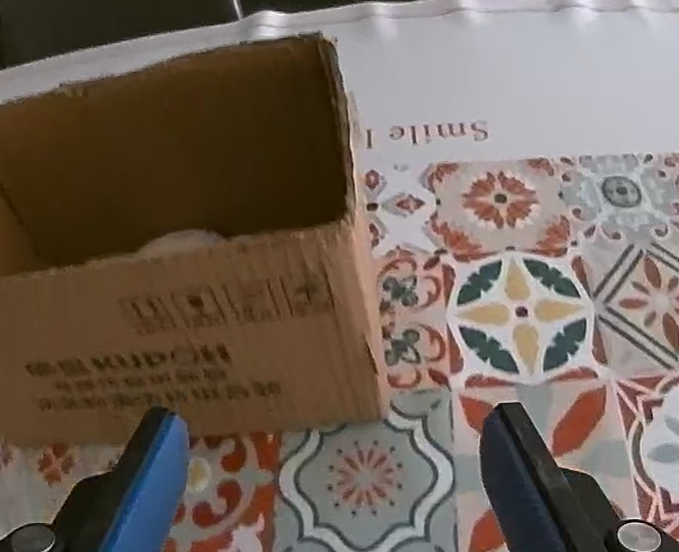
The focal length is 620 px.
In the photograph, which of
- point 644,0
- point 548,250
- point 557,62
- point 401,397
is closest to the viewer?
point 401,397

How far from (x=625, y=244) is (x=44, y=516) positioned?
1.299 ft

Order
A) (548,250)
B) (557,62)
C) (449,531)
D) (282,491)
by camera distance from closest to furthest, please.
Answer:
(449,531) < (282,491) < (548,250) < (557,62)

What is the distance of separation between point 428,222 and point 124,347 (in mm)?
232

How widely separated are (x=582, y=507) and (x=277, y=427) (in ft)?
0.814

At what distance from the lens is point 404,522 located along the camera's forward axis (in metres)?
0.285

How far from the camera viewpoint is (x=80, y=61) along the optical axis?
686 mm

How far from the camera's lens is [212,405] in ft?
0.968

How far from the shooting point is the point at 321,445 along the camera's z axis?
32.0 centimetres

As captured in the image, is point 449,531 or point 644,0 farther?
point 644,0

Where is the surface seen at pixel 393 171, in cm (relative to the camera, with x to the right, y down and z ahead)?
(4.0, -7.7, 45.4)

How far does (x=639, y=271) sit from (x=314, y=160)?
0.706 ft

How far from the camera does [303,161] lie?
362mm

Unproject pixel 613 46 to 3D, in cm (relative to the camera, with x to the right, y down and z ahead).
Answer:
(27.1, -22.4, 53.7)

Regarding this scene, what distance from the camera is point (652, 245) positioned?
372 mm

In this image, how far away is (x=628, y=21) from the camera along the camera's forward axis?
0.568 m

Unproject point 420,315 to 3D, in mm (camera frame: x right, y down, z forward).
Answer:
(48, 23, 365)

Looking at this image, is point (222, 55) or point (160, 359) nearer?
point (160, 359)

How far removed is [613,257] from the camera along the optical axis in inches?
14.60

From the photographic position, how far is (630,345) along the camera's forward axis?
32.8cm

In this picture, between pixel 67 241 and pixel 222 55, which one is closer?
pixel 222 55

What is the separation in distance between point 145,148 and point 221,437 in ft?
0.566

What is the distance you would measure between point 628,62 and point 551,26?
98 millimetres
